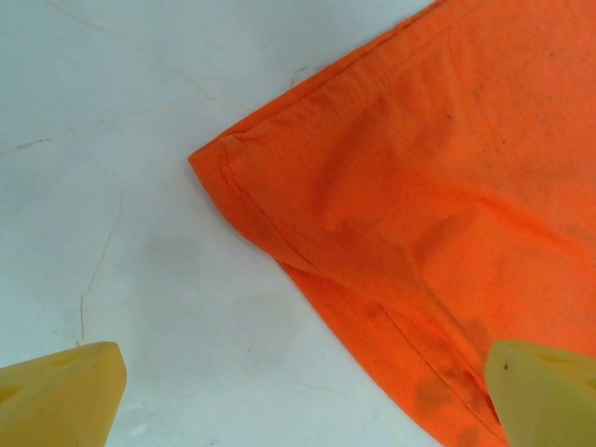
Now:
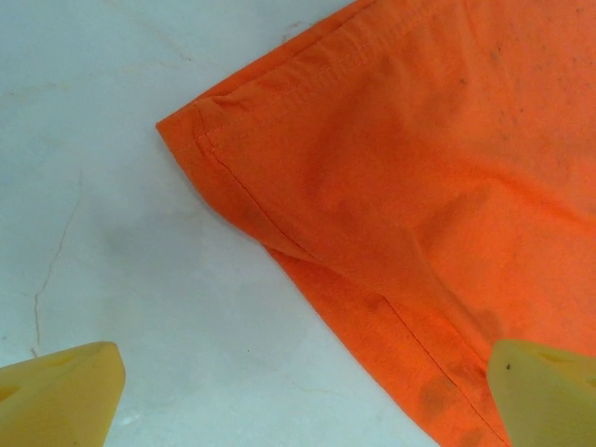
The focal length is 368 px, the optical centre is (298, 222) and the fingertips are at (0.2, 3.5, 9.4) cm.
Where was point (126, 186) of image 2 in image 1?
[159, 207]
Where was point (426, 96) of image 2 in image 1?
[417, 130]
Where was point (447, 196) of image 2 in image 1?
[437, 218]
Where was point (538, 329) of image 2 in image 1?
[523, 337]
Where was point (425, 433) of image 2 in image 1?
[422, 429]
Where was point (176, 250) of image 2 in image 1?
[200, 261]
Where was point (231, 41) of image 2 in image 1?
[249, 85]
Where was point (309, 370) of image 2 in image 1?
[314, 370]
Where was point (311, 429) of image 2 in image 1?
[314, 424]
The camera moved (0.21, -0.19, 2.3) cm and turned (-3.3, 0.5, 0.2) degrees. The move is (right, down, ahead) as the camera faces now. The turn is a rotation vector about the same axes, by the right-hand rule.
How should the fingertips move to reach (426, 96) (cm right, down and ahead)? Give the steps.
Same point in image 1: (417, 130)
Lens distortion: small
Without the rotation = (417, 130) rotated by (3.3, -0.5, -0.2) degrees = (415, 107)
Parallax in x = 415 - 426 = -11 px
Pixels from centre = 415 - 298 = 117 px
Depth = (focal length * move right - pixels from centre * move ahead) / parallax = (368 * 0.21 - 117 * 2.3) / (-11) = (77.28 - 269.1) / (-11) = -191.82 / (-11) = 17.4 cm
Right of the camera ~ 6.2 cm
Down from the camera ~ -6.1 cm
Offset = (right, down, depth) - fingertips = (6.2, -6.1, 17.4) - (0.2, 3.5, 9.4) = (6.0, -9.6, 8.0) cm
Would closing now pinch that exact spot? no
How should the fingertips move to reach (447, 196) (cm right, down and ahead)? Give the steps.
Same point in image 1: (437, 218)
Lens distortion: small
Without the rotation = (437, 218) rotated by (3.3, -0.5, -0.2) degrees = (434, 196)
Parallax in x = 434 - 447 = -13 px
Pixels from centre = 434 - 298 = 136 px
Depth = (focal length * move right - pixels from centre * move ahead) / parallax = (368 * 0.21 - 136 * 2.3) / (-13) = (77.28 - 312.8) / (-13) = -235.52 / (-13) = 18.1 cm
Right of the camera = (x - centre x) * depth / focal length = (447 - 298) * 18.1 / 368 = 7.3 cm
Down from the camera = (y - centre y) * depth / focal length = (196 - 222) * 18.1 / 368 = -1.3 cm
Offset = (right, down, depth) - fingertips = (7.3, -1.3, 18.1) - (0.2, 3.5, 9.4) = (7.1, -4.8, 8.7) cm
Would closing now pinch that exact spot? no
